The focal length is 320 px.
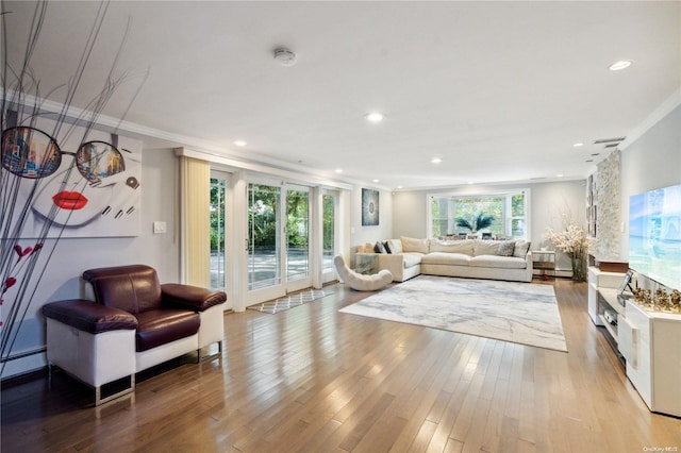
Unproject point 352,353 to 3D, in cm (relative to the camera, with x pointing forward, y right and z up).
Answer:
(309, 12, -121)

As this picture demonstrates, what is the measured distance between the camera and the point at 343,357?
118 inches

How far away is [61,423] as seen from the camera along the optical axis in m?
2.05

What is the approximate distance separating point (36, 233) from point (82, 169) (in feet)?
2.14

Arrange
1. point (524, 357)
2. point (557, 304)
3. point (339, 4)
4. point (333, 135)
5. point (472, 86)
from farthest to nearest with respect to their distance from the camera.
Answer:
point (557, 304) → point (333, 135) → point (524, 357) → point (472, 86) → point (339, 4)

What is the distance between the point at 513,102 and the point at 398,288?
157 inches

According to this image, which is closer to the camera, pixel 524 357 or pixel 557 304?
pixel 524 357

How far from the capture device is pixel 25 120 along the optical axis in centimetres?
246

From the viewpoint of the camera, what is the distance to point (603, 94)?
256 centimetres

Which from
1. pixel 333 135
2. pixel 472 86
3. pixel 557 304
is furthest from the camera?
pixel 557 304

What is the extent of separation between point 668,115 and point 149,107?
449 centimetres

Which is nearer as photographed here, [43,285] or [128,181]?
[43,285]

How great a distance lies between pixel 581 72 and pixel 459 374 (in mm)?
2405

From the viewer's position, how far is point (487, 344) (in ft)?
10.9

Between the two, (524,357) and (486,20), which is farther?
(524,357)

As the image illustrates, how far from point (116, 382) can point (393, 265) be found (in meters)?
5.01

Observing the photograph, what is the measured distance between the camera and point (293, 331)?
371cm

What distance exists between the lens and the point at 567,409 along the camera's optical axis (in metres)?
2.15

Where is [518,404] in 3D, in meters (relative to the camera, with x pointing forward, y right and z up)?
(2.23, 1.23, -1.23)

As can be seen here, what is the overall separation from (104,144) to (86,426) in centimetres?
240

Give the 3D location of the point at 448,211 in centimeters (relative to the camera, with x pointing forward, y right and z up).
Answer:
(890, 297, 42)

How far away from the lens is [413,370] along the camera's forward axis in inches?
108

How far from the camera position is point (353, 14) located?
160cm
